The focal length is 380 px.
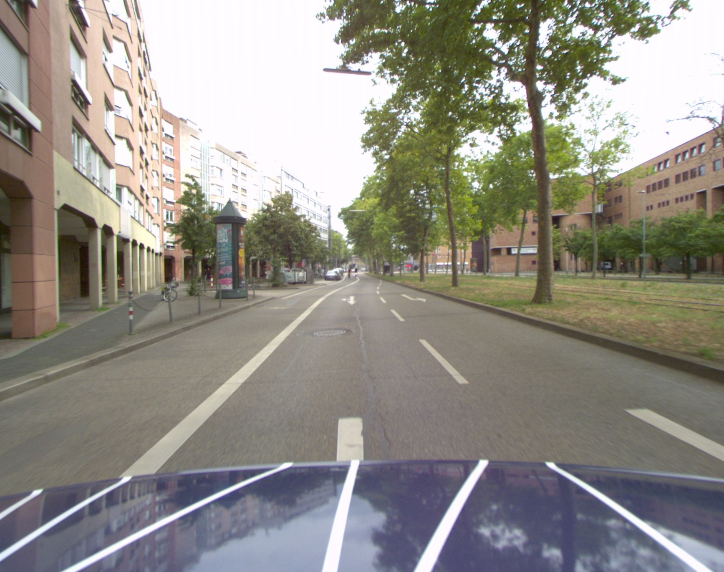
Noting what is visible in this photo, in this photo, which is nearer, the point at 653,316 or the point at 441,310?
the point at 653,316

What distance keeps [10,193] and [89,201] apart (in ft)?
19.3

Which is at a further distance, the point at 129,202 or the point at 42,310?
the point at 129,202

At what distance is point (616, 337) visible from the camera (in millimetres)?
7414

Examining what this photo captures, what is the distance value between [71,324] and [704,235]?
4097 cm

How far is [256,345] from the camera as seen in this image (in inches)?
339

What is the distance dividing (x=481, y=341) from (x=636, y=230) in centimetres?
3981

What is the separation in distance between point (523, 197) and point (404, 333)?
3212 centimetres

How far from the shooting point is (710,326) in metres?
8.59

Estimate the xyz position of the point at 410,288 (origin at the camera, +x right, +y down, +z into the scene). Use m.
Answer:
(3.59, 0.18, 28.33)

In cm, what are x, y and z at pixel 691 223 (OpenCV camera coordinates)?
(2886, -555, 3363)

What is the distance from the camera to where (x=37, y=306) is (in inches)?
333

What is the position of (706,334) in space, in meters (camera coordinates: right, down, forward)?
(6.87, 0.95, 7.74)

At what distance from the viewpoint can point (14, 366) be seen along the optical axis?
21.5 feet

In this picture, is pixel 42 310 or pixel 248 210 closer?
pixel 42 310

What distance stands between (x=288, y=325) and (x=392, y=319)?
3260 mm

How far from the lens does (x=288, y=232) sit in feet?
101

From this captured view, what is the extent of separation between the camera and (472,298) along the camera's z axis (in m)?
16.2

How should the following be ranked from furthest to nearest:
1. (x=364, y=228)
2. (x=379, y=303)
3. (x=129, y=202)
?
1. (x=364, y=228)
2. (x=129, y=202)
3. (x=379, y=303)

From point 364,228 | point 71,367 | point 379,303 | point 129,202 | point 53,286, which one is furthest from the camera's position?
point 364,228

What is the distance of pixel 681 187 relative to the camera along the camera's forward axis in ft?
203

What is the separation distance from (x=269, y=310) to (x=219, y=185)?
4682 cm

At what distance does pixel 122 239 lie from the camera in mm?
20155
